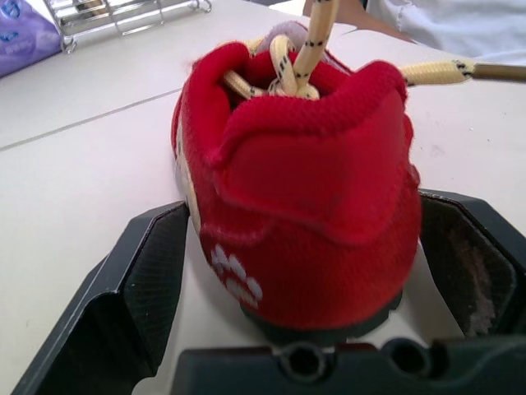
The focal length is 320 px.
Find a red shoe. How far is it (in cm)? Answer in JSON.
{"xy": [304, 201], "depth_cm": 6.1}
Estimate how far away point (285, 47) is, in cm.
7.7
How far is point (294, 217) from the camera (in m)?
0.06
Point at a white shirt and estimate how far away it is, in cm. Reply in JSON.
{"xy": [477, 29], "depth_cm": 42.6}
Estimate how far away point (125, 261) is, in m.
0.07
